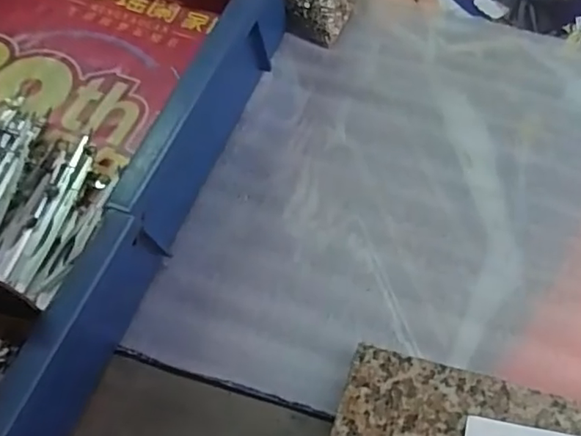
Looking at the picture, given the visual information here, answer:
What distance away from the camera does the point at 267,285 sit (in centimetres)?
33.4

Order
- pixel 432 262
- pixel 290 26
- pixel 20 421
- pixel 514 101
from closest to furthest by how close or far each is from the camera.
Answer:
pixel 20 421
pixel 432 262
pixel 514 101
pixel 290 26

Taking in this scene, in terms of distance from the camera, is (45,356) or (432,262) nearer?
(45,356)

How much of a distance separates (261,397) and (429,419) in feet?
0.318

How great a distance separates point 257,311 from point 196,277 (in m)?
0.046

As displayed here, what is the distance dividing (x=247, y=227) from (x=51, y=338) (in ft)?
0.431

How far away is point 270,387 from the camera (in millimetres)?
305

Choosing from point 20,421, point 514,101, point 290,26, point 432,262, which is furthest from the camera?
point 290,26

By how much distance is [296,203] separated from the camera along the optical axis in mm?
358

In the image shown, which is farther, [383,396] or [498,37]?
[498,37]

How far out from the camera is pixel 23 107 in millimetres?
401

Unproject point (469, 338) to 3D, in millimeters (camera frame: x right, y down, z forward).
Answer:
(103, 69, 295)

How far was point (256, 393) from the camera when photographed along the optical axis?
307 millimetres

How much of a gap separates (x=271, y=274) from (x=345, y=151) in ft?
0.316

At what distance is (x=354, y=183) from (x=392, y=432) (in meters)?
0.161

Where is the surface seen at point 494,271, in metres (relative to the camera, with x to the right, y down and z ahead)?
(0.123, 0.032, 0.309)

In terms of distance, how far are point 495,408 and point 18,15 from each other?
447mm

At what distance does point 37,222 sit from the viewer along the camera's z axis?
365 mm

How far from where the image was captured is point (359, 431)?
260 millimetres

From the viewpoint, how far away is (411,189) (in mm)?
346

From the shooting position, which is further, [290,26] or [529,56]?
[290,26]

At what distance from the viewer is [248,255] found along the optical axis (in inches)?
13.73

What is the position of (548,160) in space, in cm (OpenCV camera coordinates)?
(16.8, -3.8, 33.2)
